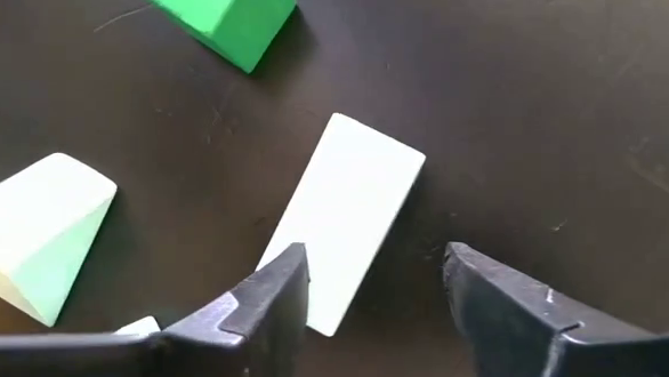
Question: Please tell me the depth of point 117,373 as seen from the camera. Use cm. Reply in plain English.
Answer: Looking through the camera, point 117,373 is about 3.6 cm away.

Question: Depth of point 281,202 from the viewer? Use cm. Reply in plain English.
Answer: The depth of point 281,202 is 12.8 cm.

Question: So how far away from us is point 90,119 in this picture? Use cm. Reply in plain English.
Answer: The photo places point 90,119 at a depth of 14.1 cm.

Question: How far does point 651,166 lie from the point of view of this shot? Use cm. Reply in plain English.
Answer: The camera is separated from point 651,166 by 11.1 cm.

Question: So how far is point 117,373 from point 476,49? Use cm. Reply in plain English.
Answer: Going straight from point 117,373 to point 476,49 covers 12.5 cm.

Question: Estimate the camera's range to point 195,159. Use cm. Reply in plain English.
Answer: The z-distance from the camera to point 195,159 is 13.4 cm.

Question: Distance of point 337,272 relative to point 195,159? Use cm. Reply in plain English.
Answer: A string stretched from point 195,159 to point 337,272 would measure 6.6 cm.

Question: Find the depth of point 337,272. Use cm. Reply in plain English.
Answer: Looking through the camera, point 337,272 is about 11.2 cm away.

